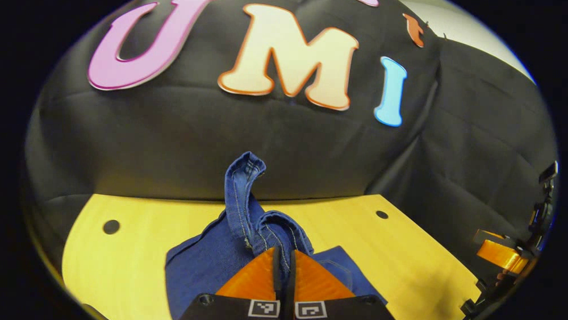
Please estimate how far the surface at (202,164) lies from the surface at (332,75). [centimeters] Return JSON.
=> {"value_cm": 37.9}
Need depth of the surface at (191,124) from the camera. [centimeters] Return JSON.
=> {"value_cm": 32.7}
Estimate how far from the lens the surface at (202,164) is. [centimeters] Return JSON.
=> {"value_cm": 38.2}
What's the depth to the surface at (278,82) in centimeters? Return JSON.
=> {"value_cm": 34.1}
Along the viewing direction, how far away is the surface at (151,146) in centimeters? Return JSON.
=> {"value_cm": 31.7}
